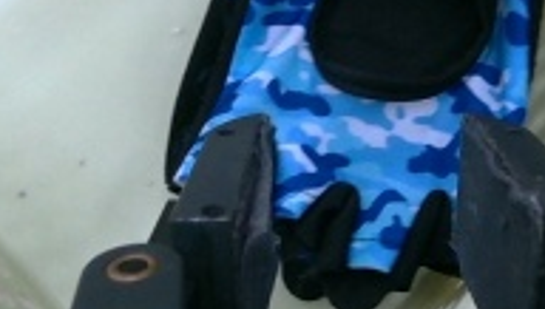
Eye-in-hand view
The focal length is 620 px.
I need to know which of the glove at (384, 83) and the surface at (489, 233) is farther from the camera.
Given the glove at (384, 83) and the surface at (489, 233), the farther one from the lens is the glove at (384, 83).

Checking: how far is the surface at (469, 214) from my camera right now?
The camera is separated from the surface at (469, 214) by 9.5 cm.

How far away does the surface at (501, 103) sit from the point where this was shot?
Measured from the camera, the surface at (501, 103) is 16.0 cm away.

Now find how far the glove at (384, 83) is from the surface at (95, 202).
The actual distance between the surface at (95, 202) and the glove at (384, 83) is close to 11.3 cm.

